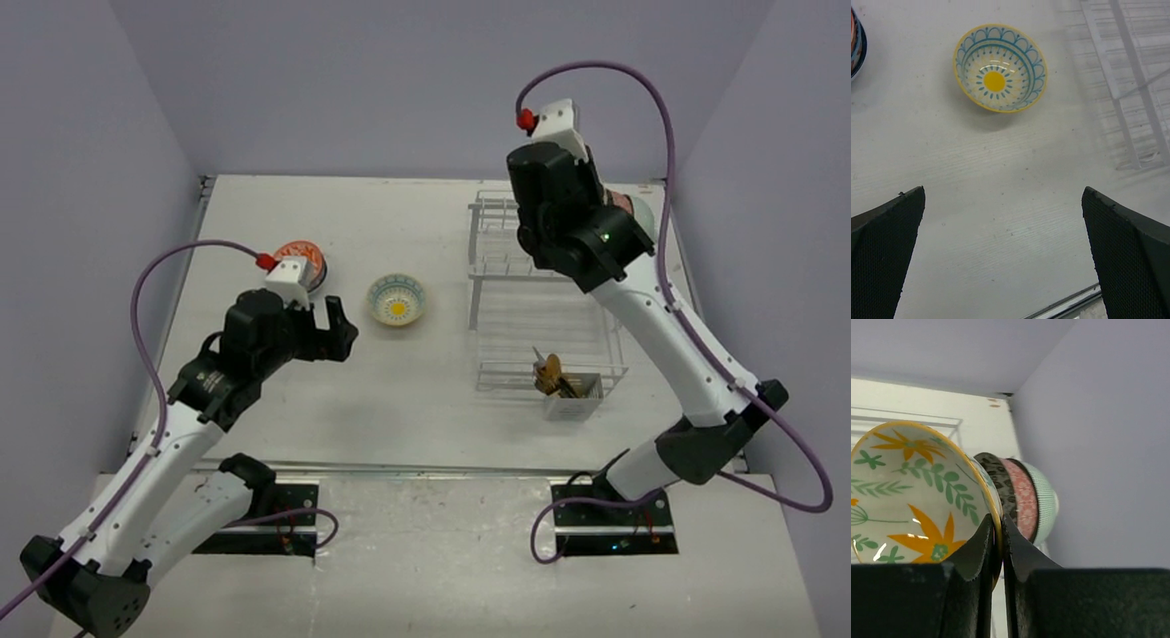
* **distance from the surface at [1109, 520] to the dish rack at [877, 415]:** 537 mm
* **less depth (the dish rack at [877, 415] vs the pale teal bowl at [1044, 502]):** The pale teal bowl
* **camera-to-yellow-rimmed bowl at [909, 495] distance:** 192 mm
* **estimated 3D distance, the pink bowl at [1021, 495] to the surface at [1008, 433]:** 494 mm
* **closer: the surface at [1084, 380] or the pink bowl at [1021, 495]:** The pink bowl at [1021, 495]
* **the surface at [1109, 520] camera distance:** 545 mm
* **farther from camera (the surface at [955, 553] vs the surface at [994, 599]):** The surface at [994, 599]
